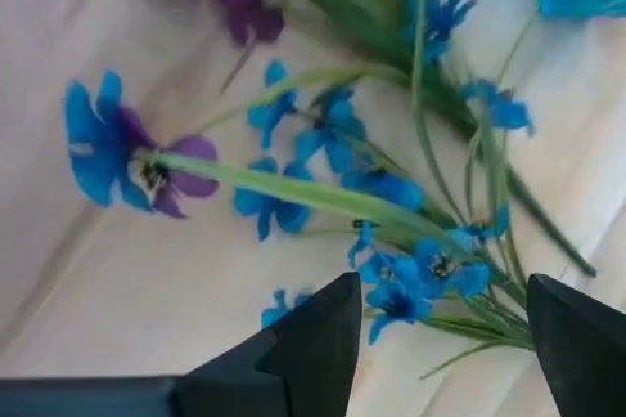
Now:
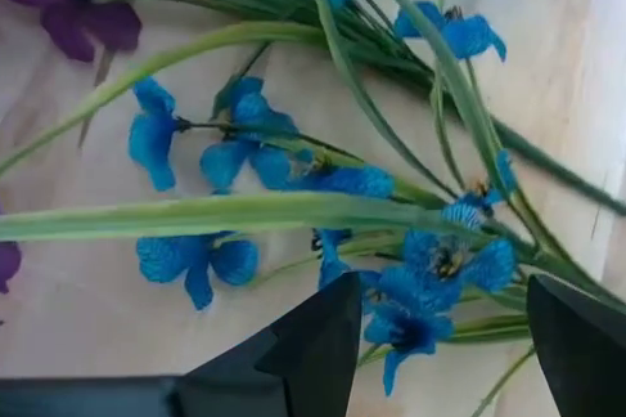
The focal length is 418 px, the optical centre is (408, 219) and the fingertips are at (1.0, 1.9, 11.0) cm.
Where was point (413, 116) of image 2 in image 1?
[452, 149]
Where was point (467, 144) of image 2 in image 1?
[483, 185]
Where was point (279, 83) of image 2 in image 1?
[363, 96]
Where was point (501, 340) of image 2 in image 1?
[459, 334]
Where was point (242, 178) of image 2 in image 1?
[316, 156]
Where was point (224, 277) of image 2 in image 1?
[281, 223]
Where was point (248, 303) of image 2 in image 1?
[293, 246]
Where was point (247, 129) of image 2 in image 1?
[332, 125]
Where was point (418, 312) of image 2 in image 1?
[412, 293]
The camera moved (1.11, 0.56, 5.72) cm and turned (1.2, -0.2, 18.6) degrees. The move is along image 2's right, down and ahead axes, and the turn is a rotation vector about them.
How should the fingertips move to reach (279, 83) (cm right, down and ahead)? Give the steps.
In image 1: (363, 96)
Lens distortion: small
Corrected for the turn = (363, 96) rotated by (-1.2, 0.2, -18.6) degrees = (329, 126)
Shift in x = 329 − 279 = 50 px
Pixels from centre = 329 − 408 = -79 px
Depth = (focal length × move right − pixels from centre × move ahead) ÷ shift = (418 × 1.11 − (-79) × 5.72) ÷ 50 = (463.98 − (-451.88)) ÷ 50 = 915.86 ÷ 50 = 18.3 cm
Right of the camera = (x − centre x) × depth ÷ focal length = (279 − 408) × 18.3 ÷ 418 = -5.6 cm
Down from the camera = (y − centre y) × depth ÷ focal length = (83 − 219) × 18.3 ÷ 418 = -6.0 cm
Offset = (right, down, depth) − fingertips = (-5.6, -6.0, 18.3) − (1.0, 1.9, 11.0) = (-6.6, -7.9, 7.3) cm
Would the fingertips close on that exact spot? no
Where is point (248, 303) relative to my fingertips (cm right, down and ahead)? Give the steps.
In image 1: (293, 246)
Lens distortion: small
Corrected for the turn = (293, 246) rotated by (-1.2, 0.2, -18.6) degrees = (310, 290)
Shift in x = 310 − 248 = 62 px
Pixels from centre = 310 − 408 = -98 px
Depth = (focal length × move right − pixels from centre × move ahead) ÷ shift = (418 × 1.11 − (-98) × 5.72) ÷ 62 = (463.98 − (-560.56)) ÷ 62 = 1024.54 ÷ 62 = 16.5 cm
Right of the camera = (x − centre x) × depth ÷ focal length = (248 − 408) × 16.5 ÷ 418 = -6.3 cm
Down from the camera = (y − centre y) × depth ÷ focal length = (303 − 219) × 16.5 ÷ 418 = 3.3 cm
Offset = (right, down, depth) − fingertips = (-6.3, 3.3, 16.5) − (1.0, 1.9, 11.0) = (-7.3, 1.4, 5.5) cm
Would the fingertips close on that exact spot? no
